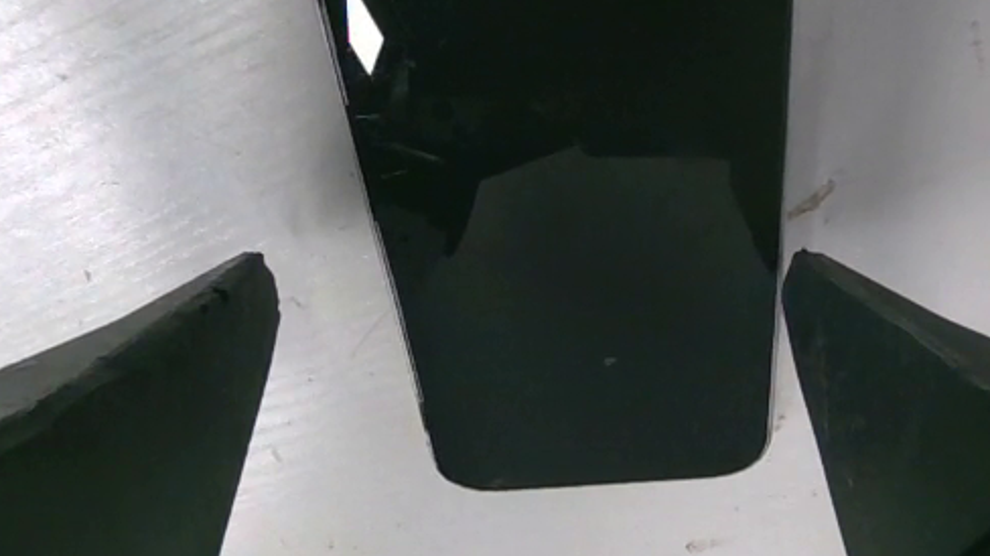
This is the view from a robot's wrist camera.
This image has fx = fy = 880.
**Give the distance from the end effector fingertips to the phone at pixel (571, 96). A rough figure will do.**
The phone at pixel (571, 96) is 3 cm away.

